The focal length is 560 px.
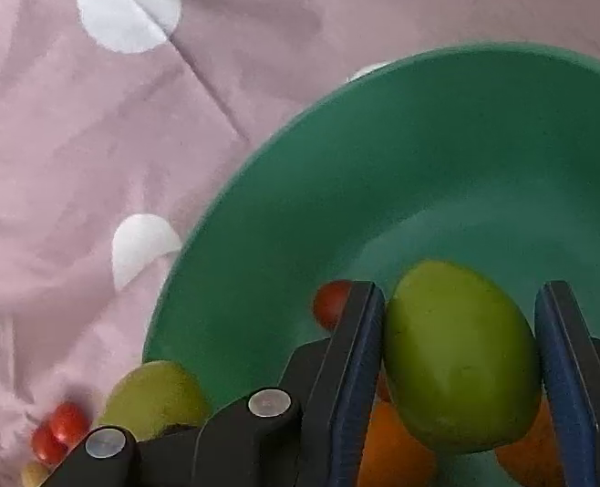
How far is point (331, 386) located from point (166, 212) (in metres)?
0.33

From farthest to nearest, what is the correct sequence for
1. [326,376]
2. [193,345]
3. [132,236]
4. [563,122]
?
1. [132,236]
2. [193,345]
3. [563,122]
4. [326,376]

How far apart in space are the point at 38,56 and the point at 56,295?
0.19 metres

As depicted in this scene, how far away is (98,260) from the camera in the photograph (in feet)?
1.39

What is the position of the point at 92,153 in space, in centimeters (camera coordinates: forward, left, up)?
(37.5, 14.9, 5.6)

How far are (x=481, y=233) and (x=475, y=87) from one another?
2.54 inches

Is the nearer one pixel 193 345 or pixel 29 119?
pixel 193 345

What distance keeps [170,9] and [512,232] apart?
25.0cm

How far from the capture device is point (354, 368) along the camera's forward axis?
0.10m

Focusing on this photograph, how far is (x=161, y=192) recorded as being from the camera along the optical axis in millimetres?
398

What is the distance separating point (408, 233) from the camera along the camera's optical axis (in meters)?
0.25

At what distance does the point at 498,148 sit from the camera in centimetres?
21.4

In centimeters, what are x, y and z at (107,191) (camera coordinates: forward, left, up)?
(39.3, 14.2, 3.3)

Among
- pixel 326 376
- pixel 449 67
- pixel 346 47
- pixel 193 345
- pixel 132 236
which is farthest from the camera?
pixel 132 236

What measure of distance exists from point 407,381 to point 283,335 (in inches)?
6.11

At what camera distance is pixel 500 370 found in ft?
0.33

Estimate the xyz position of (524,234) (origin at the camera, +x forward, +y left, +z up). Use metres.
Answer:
(0.215, -0.091, 0.002)

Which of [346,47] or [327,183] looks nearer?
[327,183]

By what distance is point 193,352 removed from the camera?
0.23 metres

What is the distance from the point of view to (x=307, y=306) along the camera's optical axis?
0.26 meters

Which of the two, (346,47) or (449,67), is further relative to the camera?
(346,47)

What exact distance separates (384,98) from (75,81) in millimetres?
230

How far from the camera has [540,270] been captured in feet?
0.68
